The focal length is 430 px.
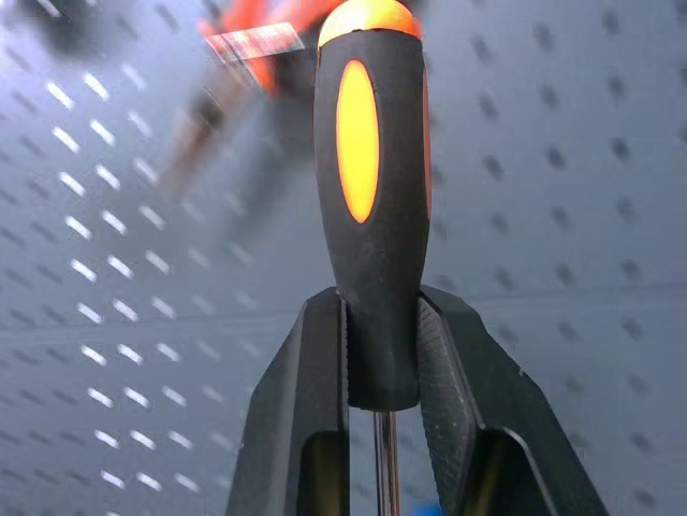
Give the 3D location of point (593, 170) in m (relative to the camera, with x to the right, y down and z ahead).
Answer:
(0.099, -0.036, 0.165)

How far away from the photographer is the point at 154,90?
194 millimetres

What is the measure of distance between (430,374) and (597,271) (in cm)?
12.8

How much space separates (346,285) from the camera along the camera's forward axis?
8.8cm

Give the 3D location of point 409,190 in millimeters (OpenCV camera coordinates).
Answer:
(13, -14, 82)

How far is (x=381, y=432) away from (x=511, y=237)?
11.5cm

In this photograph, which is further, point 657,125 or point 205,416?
point 205,416

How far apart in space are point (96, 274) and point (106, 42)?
115 mm

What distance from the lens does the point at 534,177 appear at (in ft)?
0.560

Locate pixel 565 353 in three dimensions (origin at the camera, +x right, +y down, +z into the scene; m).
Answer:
(0.094, 0.039, 0.178)

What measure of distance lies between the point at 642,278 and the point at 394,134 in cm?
14.3

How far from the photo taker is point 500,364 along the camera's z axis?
6.9 centimetres

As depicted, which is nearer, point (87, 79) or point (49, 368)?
point (87, 79)

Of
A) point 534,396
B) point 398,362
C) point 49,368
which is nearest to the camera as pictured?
point 534,396

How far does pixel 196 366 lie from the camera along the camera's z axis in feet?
0.727

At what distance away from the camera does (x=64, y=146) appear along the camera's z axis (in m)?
0.213

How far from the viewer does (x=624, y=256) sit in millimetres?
168

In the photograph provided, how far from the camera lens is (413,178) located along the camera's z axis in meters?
0.082

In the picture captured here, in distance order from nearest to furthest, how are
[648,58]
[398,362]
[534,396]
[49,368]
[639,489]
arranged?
[534,396], [398,362], [648,58], [639,489], [49,368]

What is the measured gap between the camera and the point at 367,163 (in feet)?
0.266

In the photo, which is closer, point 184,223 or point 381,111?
point 381,111

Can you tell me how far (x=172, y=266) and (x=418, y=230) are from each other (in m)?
0.164
